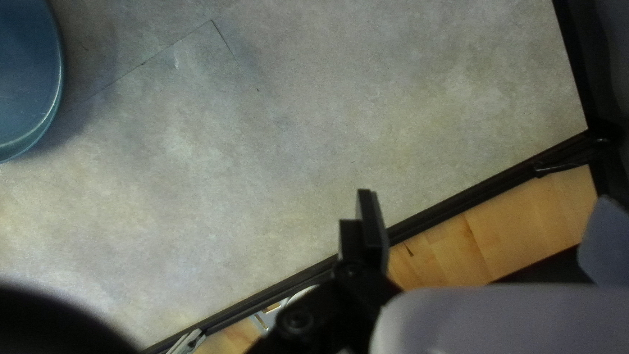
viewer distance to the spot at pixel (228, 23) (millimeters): 373
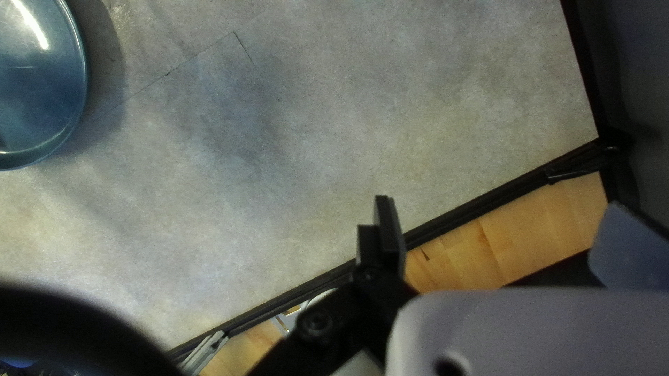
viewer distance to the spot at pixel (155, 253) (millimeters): 465
